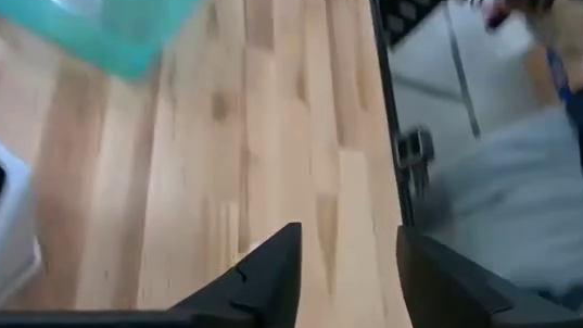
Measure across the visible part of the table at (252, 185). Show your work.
Physical size ≈ 41.9 cm
Endpoints: (40, 207), (393, 171)
Size in the image = √((393 - 40)² + (207 - 171)²) = 355 px
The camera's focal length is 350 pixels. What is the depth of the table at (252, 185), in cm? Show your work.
Distance = focal length × physical size / size in the image = 350 × 41.9 / 355 = 41.3 cm
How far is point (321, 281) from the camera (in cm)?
40.2
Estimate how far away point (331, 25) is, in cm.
58.7
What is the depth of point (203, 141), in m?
0.399
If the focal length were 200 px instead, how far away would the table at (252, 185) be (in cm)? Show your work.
Distance = focal length × physical size / size in the image = 200 × 41.9 / 355 = 23.6 cm
